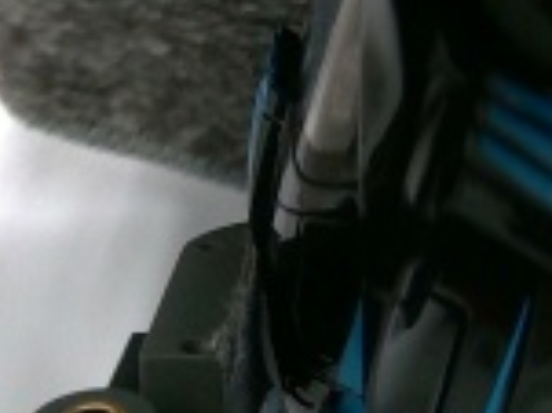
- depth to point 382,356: 7.8 centimeters
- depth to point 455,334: 7.4 centimeters
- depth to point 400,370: 7.7 centimeters
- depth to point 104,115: 16.9 centimeters
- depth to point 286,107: 9.4 centimeters
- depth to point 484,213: 7.0 centimeters
